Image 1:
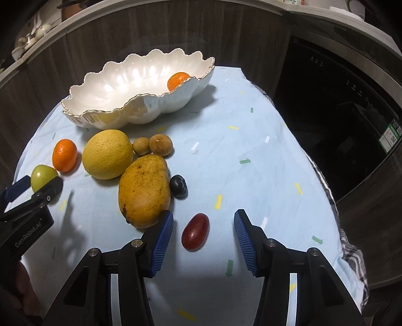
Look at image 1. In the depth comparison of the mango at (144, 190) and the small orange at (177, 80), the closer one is the mango.
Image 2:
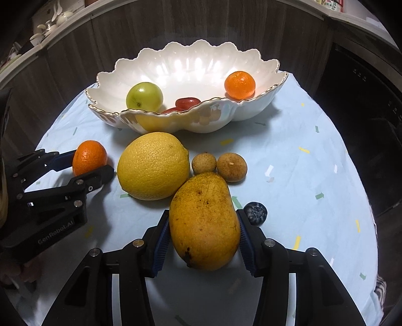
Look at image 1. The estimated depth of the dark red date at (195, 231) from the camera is 12 cm.
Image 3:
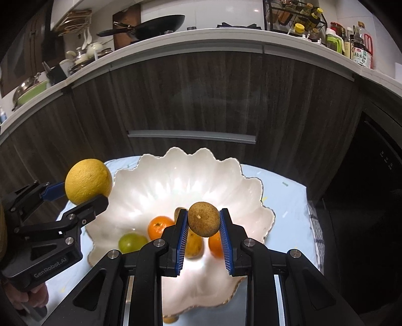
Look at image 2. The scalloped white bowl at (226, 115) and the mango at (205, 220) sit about 8 cm from each other.
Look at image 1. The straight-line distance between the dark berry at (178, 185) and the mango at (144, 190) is 4 cm.
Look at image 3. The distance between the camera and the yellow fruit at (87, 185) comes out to 12 cm.
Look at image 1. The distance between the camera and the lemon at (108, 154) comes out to 13 cm.
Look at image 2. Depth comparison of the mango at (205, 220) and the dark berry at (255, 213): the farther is the dark berry.
